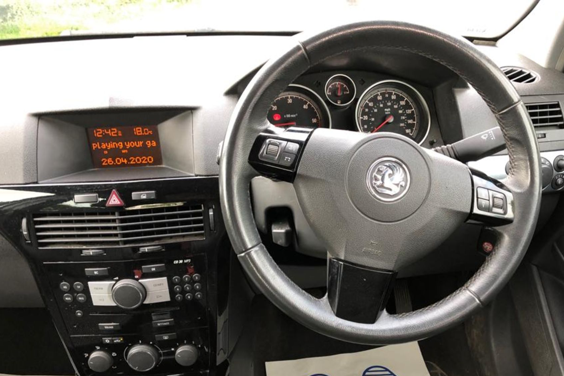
how wide would u say the leather steering wheel rim is
Roughly is fine. Write numbers in words. -> Thirty-nine centimetres.
Do you know how wide the steering wheel is? Roughly is fine. Write numbers in words. -> Forty centimetres.
